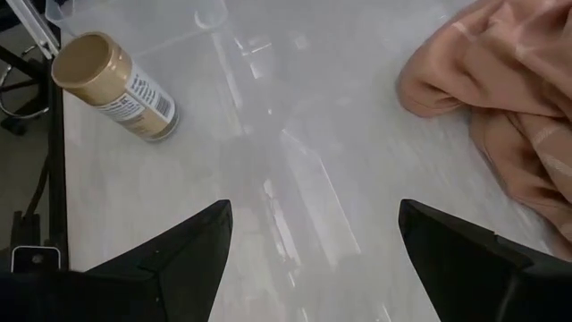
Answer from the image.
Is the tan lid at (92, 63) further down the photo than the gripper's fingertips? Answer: No.
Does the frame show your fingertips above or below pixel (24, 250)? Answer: The fingertips appear above pixel (24, 250) in the frame.
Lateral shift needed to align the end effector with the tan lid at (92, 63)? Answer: Approximately 0.177 m left.
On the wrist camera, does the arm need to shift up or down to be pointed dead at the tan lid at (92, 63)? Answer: The gripper should go up.
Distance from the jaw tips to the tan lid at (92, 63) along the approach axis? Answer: 0.156 m more.
